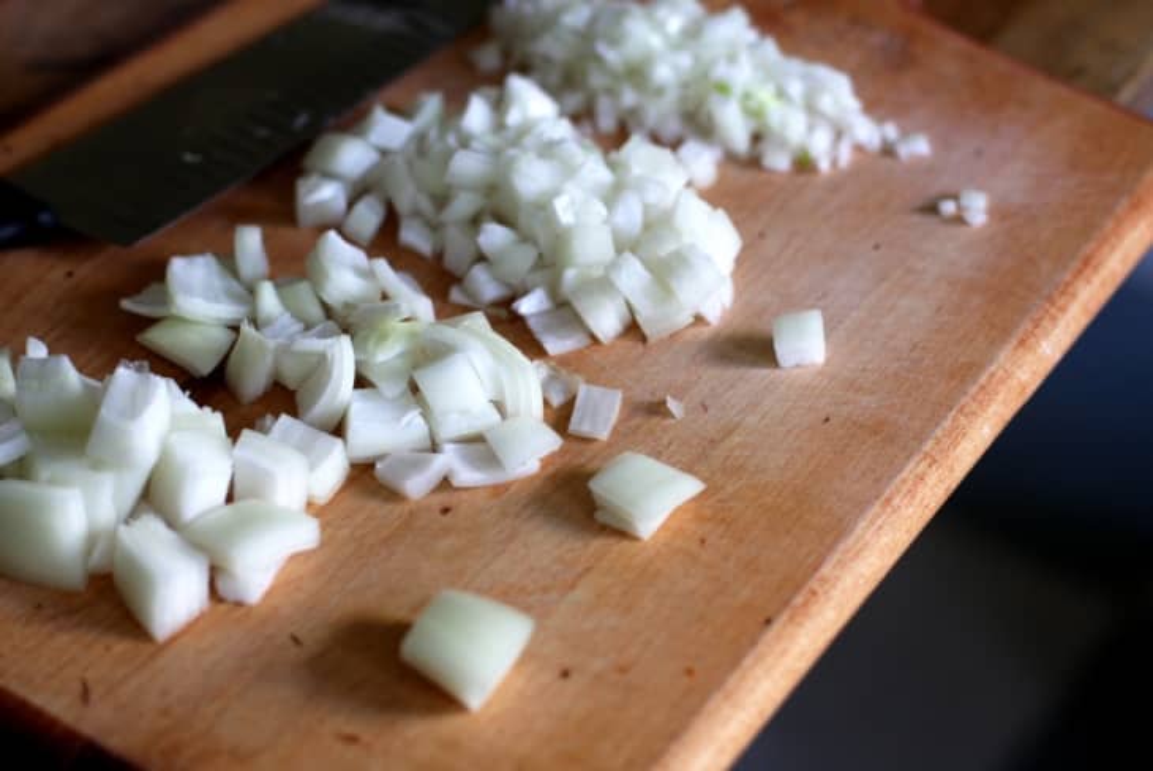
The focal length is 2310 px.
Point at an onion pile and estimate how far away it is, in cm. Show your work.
Location: (534, 214)
Edges: (310, 150), (730, 274)
Span in pixels = sqrt((730 - 310)^2 + (274 - 150)^2) = 438 px
Actual span: about 10.7 cm
Depth = focal length * actual span / span in pixels = 2310 * 10.7 / 438 = 56.4 cm
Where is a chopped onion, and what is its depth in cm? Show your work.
Location: (253, 534)
Edges: (185, 536), (319, 531)
Span in pixels = sqrt((319 - 185)^2 + (536 - 531)^2) = 134 px
Actual span: about 2.8 cm
Depth = focal length * actual span / span in pixels = 2310 * 2.8 / 134 = 48.3 cm
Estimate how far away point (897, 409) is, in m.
0.526
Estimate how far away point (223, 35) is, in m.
0.637
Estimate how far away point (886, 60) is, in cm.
64.9
